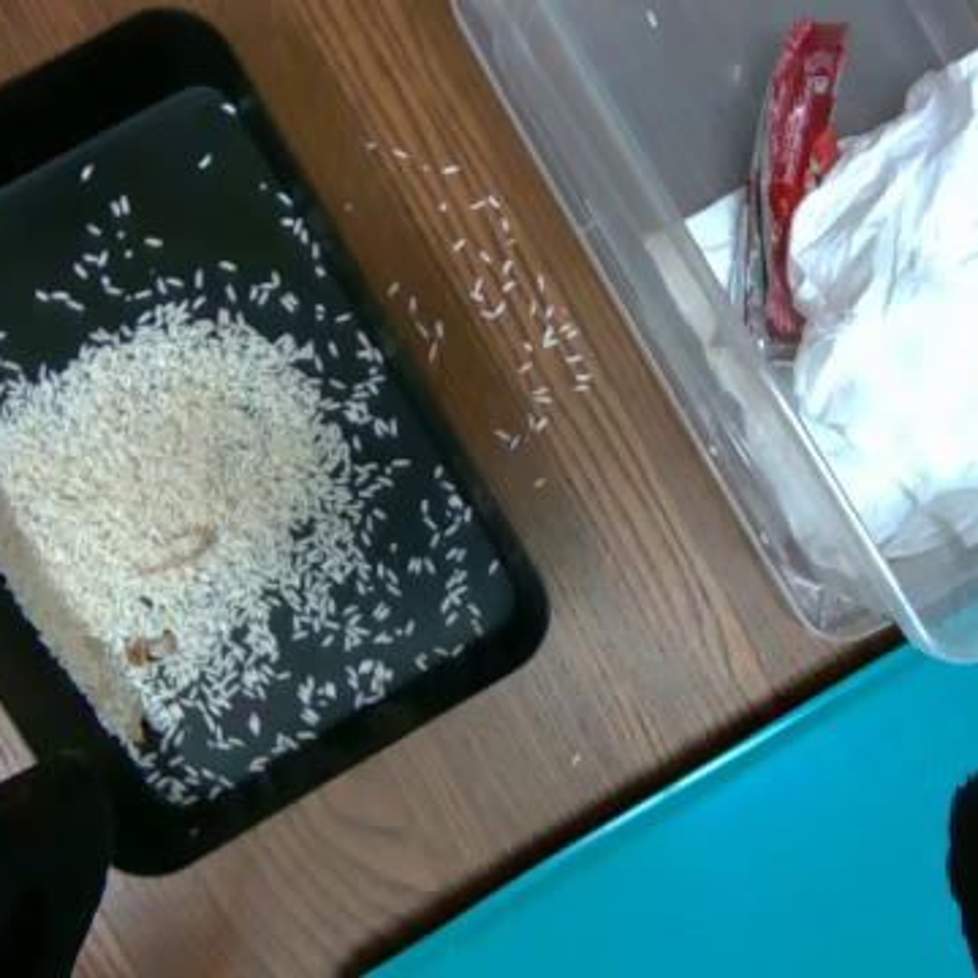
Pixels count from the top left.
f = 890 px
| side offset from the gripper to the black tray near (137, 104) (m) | left: 0.16 |
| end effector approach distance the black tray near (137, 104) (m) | 0.30 |
